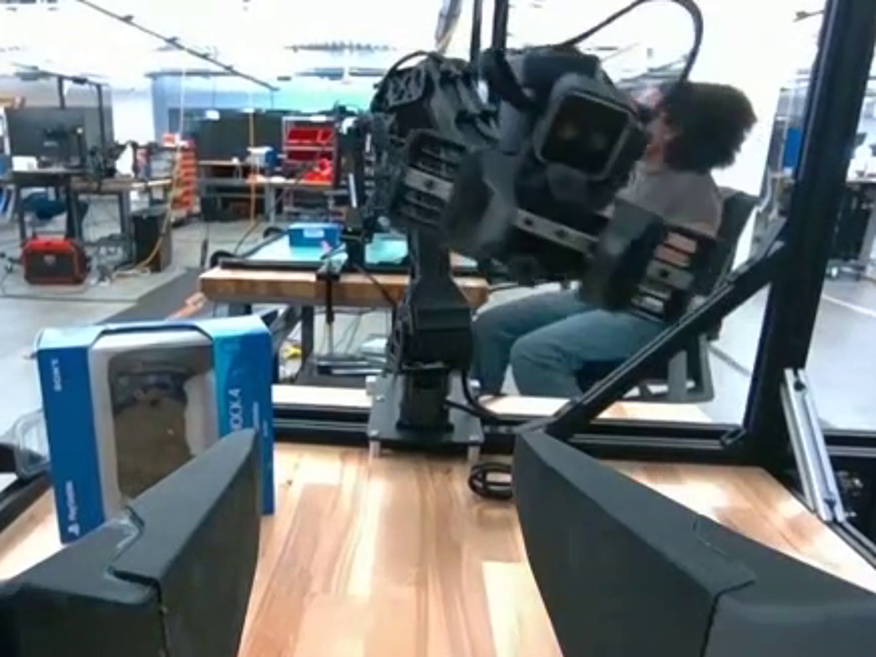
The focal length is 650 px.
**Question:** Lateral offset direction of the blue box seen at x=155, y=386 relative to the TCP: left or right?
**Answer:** left

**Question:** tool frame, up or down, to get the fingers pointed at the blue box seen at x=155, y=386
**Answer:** down

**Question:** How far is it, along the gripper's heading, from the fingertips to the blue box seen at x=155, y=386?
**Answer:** about 388 mm

